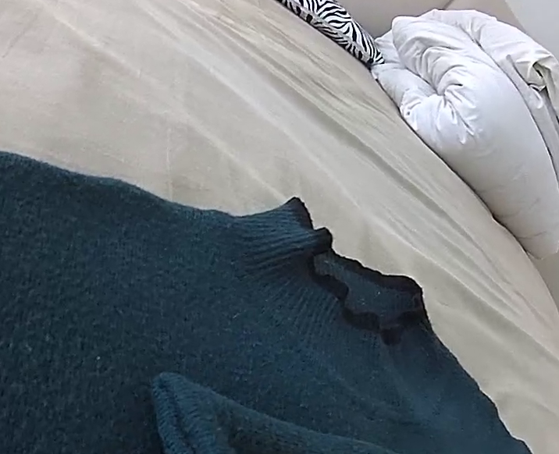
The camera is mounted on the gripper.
i need the depth for the spot at (393, 133)
Roughly 29.7 inches.
Kindly provide the distance between the spot at (411, 250) and the spot at (393, 133).
Roughly 17.1 inches.
In three-dimensional space, how far apart are the spot at (29, 229) and the spot at (104, 9)?
Roughly 8.9 inches.
Please determine how far apart the spot at (432, 328) and the spot at (495, 331) are.
Roughly 7.5 inches.
